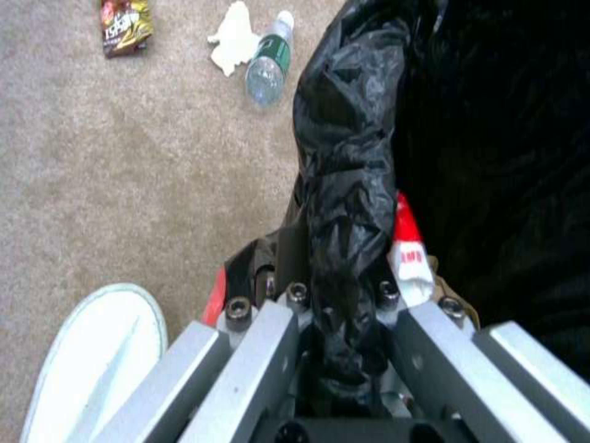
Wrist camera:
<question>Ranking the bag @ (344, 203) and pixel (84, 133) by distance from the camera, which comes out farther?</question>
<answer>pixel (84, 133)</answer>
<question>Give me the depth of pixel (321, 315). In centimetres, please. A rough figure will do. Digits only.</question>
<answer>9</answer>
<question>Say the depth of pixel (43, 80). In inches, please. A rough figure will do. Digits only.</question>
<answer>15</answer>
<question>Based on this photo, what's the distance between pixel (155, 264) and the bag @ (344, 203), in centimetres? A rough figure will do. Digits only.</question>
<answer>31</answer>
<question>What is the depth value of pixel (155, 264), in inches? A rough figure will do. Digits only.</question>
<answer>14</answer>
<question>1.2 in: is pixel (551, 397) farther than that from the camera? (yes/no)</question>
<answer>Yes.</answer>
